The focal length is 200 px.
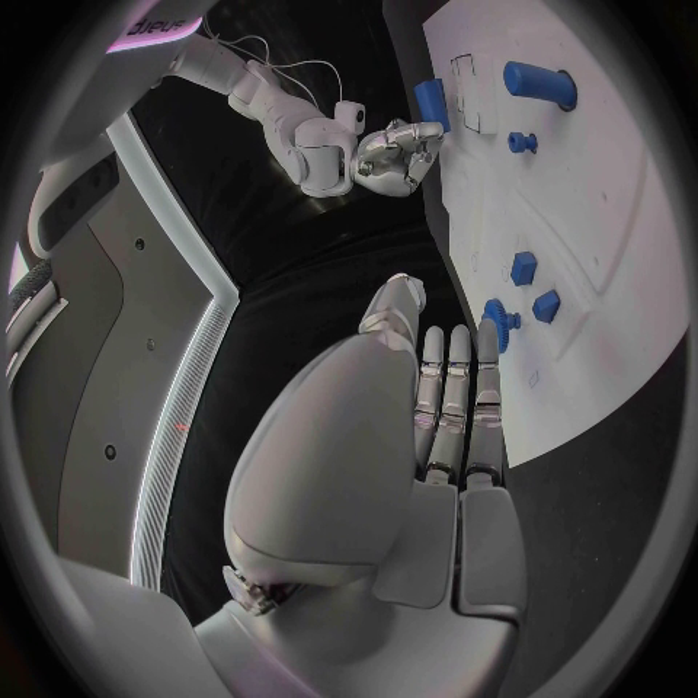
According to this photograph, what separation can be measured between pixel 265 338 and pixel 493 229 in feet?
4.114

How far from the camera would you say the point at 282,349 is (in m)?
1.083

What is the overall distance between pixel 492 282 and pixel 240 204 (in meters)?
1.414

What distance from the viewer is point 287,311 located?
3.960 feet

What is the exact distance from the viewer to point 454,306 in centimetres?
74.1

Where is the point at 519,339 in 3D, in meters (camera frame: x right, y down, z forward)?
(0.187, -0.011, 0.171)

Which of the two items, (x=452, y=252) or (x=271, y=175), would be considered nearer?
(x=452, y=252)

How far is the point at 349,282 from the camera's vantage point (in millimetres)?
1063

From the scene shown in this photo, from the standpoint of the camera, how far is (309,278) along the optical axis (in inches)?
49.14

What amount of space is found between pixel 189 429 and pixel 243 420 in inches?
26.84

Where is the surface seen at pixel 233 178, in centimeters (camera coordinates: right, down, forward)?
(-71.7, -85.1, 90.6)

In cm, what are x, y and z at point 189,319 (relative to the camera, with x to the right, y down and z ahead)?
(-124.6, -20.4, 122.8)

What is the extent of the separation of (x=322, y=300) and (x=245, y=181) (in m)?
0.780

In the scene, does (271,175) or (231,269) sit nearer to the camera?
(271,175)

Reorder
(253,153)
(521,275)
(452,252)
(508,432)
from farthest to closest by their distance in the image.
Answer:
1. (253,153)
2. (452,252)
3. (508,432)
4. (521,275)

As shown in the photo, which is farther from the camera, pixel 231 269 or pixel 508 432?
pixel 231 269

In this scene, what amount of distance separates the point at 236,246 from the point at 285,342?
32.38 inches

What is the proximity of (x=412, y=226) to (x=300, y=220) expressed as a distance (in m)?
0.691

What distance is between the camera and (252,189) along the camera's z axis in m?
0.973

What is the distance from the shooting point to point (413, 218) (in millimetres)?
1017

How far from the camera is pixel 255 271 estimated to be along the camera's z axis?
148.0 centimetres

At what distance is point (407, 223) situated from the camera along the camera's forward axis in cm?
104.8

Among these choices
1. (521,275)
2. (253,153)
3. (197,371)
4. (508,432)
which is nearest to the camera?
(521,275)
